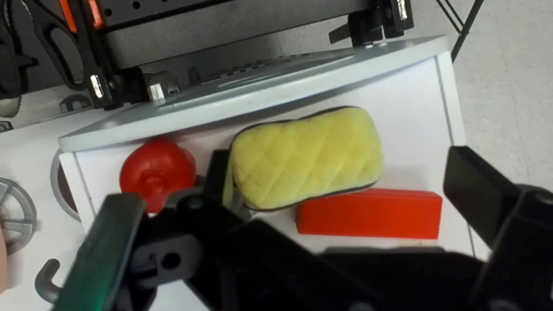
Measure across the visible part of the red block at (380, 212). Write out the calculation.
Real size ≈ 9.3 cm
Endpoints: (295, 209), (440, 215)
Size in the image = √((440 − 295)² + (215 − 209)²) = 145 px
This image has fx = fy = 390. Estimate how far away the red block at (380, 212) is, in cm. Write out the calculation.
Distance from the camera = focal length × real size / size in the image = 390 × 9.3 / 145 = 25.0 cm
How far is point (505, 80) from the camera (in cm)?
114.1
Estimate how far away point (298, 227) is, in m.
0.254
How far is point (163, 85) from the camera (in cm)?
41.8
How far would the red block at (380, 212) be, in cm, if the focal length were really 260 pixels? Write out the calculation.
Distance from the camera = focal length × real size / size in the image = 260 × 9.3 / 145 = 16.7 cm
